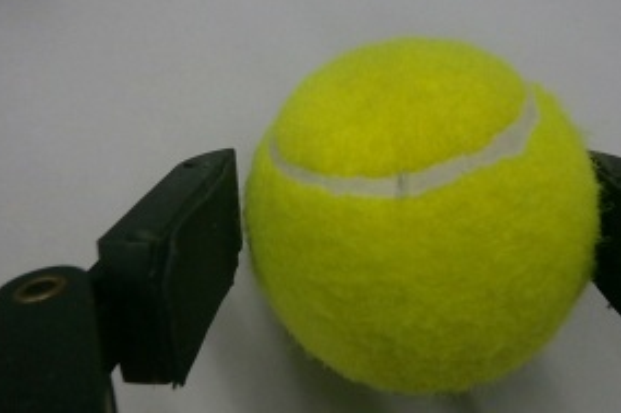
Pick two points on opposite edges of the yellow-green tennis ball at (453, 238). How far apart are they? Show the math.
Real span ≈ 5.3 cm
Edge pixels: (277, 121), (566, 313)
Span in pixels = sqrt((566 - 277)^2 + (313 - 121)^2) = 347 px
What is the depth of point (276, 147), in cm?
7.6
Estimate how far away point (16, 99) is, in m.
0.14
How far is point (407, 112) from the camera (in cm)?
6.8
